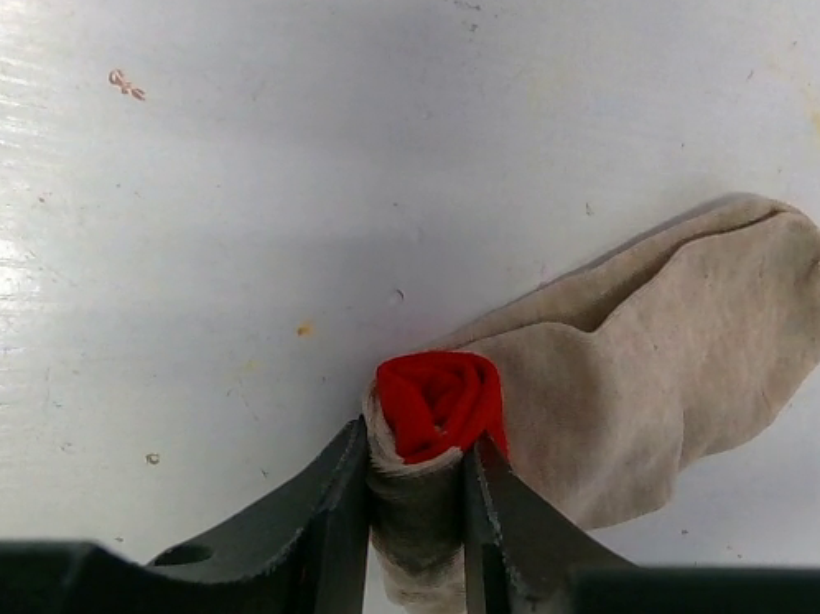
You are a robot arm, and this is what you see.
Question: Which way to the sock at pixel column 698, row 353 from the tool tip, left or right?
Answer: Right.

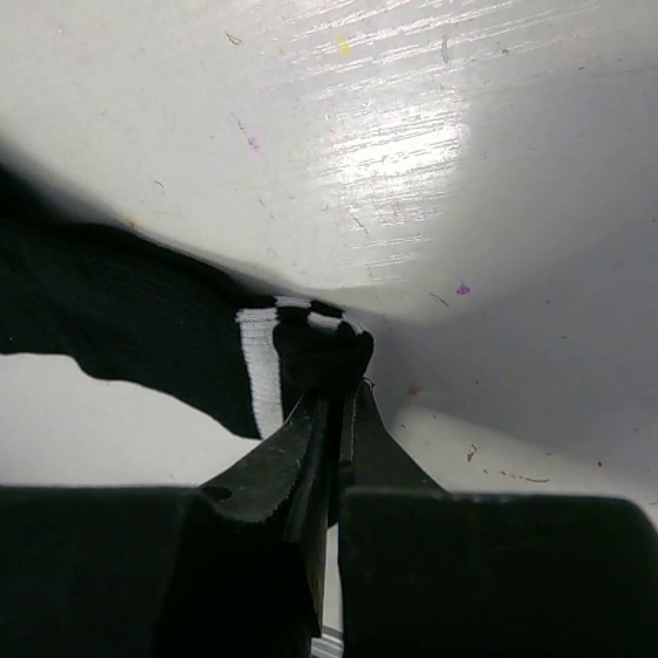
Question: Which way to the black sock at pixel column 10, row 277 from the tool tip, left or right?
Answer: Left.

